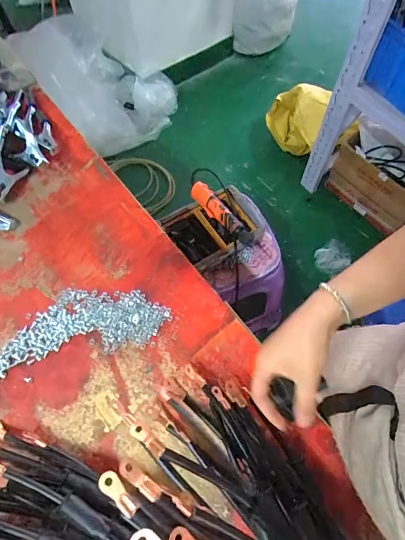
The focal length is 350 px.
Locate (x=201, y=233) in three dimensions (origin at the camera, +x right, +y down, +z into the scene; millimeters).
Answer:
(-1, -99, 959)

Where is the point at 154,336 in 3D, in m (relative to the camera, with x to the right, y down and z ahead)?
(-0.074, 0.103, 0.561)

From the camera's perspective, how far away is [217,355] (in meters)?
0.548

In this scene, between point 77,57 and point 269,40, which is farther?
point 269,40

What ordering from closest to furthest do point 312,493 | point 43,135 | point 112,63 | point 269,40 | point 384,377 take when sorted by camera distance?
point 384,377 < point 312,493 < point 43,135 < point 112,63 < point 269,40

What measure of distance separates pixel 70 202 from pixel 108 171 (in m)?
0.094

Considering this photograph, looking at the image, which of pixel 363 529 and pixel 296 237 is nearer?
pixel 363 529

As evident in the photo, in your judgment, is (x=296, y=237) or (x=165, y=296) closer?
(x=165, y=296)

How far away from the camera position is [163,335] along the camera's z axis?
22.17 inches

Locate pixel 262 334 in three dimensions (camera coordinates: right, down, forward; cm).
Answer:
(23.7, 25.0, 138.7)

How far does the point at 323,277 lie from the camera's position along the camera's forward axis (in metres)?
1.506

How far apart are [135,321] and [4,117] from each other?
0.508m

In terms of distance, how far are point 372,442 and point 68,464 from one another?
36.6 cm

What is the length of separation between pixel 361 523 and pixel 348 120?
1.303m

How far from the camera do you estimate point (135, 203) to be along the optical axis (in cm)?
66.2

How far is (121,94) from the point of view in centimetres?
179.4

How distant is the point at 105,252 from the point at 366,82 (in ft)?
3.337

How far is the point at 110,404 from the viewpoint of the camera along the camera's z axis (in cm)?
52.7

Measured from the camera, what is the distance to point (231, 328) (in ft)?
1.868

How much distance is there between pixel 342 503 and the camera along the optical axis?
46.4cm

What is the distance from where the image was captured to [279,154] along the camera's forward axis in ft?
5.785

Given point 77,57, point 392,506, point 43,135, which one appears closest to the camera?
point 392,506

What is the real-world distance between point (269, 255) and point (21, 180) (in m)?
0.620
